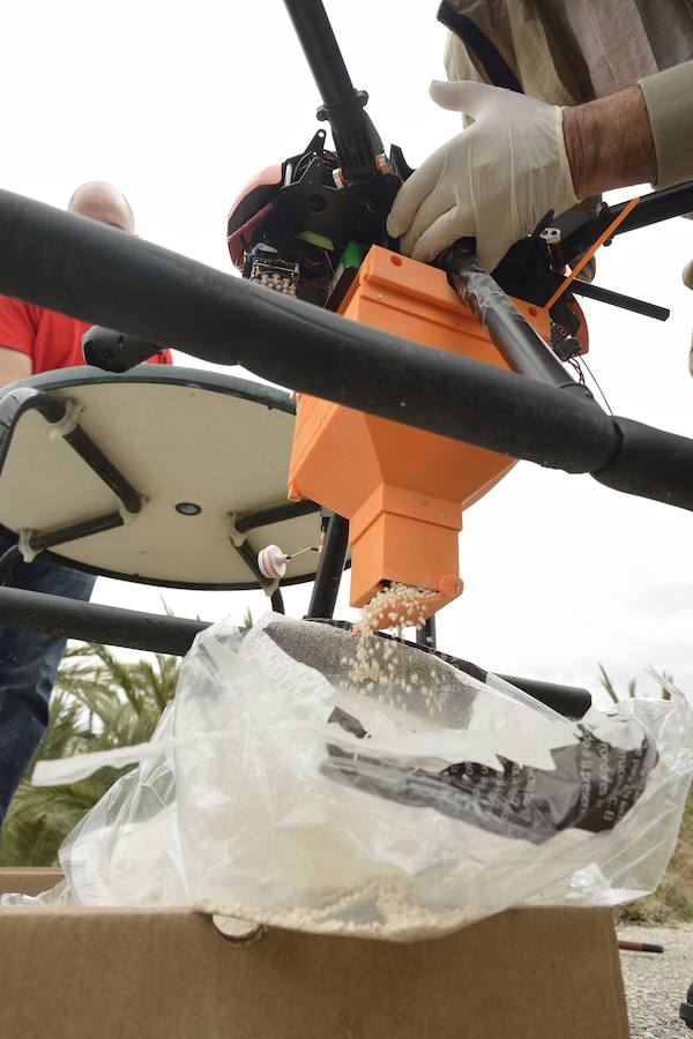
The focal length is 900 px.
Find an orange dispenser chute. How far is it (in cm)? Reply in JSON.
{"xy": [400, 457], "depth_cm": 60.2}
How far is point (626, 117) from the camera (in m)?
0.647
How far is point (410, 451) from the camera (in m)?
0.599
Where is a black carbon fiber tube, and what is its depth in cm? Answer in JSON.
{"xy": [506, 322], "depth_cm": 54.3}
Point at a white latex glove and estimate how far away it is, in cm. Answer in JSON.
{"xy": [486, 176], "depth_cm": 67.2}
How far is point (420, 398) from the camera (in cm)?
41.9
